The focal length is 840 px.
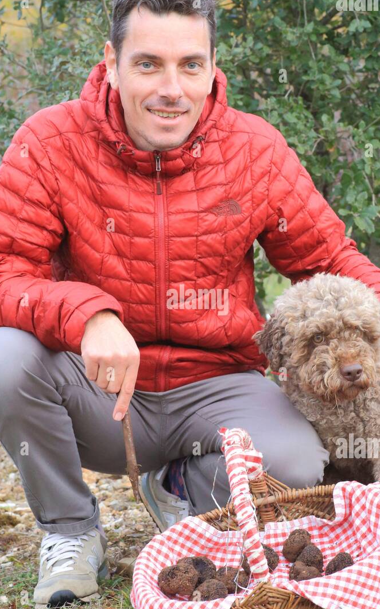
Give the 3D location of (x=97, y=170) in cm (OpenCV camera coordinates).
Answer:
(-35, -52, 324)

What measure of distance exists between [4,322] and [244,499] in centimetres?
115

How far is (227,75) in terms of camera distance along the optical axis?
14.7 ft

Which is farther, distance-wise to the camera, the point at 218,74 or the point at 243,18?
the point at 243,18

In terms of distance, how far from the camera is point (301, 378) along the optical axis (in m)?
3.11

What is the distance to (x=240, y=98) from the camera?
14.7ft

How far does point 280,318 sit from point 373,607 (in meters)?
1.12

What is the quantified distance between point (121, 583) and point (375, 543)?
1.06 metres

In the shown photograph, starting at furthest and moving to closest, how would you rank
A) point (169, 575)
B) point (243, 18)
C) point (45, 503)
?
point (243, 18)
point (45, 503)
point (169, 575)

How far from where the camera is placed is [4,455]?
523 cm

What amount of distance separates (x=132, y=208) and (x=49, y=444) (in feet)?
3.11

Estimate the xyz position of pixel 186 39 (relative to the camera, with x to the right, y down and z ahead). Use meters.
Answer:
(-0.01, -0.98, 3.12)

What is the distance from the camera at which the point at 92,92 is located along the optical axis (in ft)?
10.9

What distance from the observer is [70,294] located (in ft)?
9.54

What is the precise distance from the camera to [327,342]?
3.08m

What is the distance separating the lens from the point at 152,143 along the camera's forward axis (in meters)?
3.20

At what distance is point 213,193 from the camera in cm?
330

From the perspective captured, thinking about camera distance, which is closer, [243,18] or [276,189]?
[276,189]

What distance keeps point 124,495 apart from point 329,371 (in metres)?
1.88

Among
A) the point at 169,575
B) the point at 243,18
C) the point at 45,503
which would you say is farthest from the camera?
the point at 243,18

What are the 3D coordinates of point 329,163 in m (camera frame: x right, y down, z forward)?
(0.76, -0.77, 4.59)

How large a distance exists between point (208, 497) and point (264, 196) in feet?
4.07
